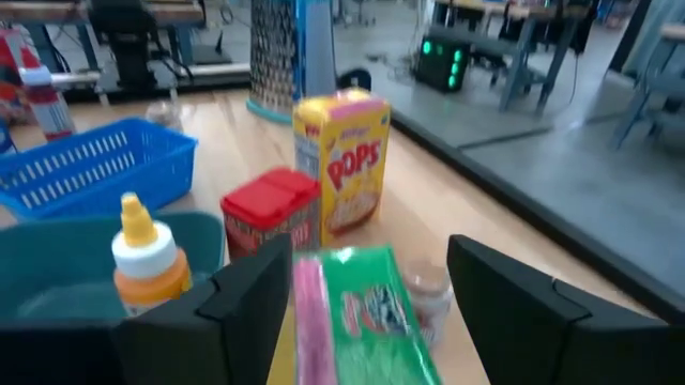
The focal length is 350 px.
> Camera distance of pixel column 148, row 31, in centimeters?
57 centimeters
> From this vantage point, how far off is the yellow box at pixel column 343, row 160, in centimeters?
29 centimeters
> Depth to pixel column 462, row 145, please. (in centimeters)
248 centimeters
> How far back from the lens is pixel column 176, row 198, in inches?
14 inches
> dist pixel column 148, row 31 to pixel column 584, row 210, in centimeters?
213 centimeters
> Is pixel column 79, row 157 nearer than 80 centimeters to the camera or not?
yes
